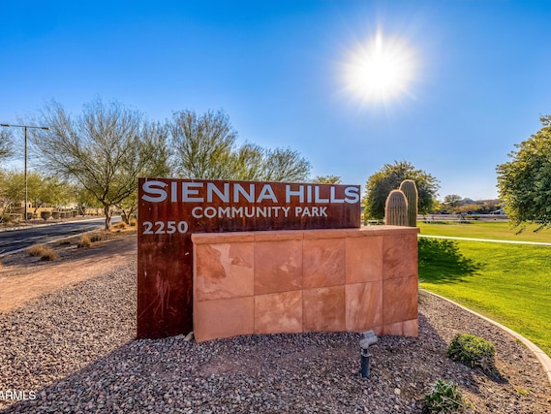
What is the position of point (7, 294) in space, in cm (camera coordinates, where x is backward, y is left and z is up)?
(-627, 620, -202)

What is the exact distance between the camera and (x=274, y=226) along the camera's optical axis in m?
5.16

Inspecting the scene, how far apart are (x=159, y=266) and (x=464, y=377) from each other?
5070 millimetres

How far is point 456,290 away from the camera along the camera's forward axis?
9905 mm

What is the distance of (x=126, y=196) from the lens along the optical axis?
20.2 meters

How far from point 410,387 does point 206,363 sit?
8.93 ft

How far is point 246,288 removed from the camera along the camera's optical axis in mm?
4417

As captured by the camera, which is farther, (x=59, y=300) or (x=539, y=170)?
(x=539, y=170)

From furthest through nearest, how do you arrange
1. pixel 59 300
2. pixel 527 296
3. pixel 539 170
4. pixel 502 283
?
1. pixel 539 170
2. pixel 502 283
3. pixel 527 296
4. pixel 59 300

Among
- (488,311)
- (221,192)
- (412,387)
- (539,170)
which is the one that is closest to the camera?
(412,387)

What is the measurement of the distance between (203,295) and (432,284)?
405 inches

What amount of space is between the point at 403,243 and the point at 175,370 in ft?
15.2

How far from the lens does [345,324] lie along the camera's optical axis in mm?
4965

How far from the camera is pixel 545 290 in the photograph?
9.93 meters

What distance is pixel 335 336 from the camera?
467cm

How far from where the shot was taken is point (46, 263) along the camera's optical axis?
10497 millimetres

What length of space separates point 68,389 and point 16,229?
3068cm

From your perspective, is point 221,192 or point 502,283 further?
point 502,283

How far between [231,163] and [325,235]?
16739mm

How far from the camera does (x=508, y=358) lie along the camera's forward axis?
16.2 ft

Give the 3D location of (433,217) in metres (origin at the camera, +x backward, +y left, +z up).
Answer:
(-41.98, -24.69, -1.67)

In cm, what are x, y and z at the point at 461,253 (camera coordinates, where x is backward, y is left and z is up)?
(-1585, -1098, -275)

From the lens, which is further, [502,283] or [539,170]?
[539,170]
